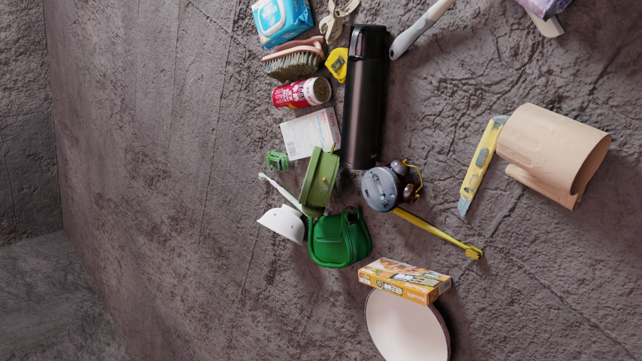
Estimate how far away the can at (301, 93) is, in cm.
92.4
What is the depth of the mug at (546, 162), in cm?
59.2
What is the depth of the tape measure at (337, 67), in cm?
84.2
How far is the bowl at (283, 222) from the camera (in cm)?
104.6
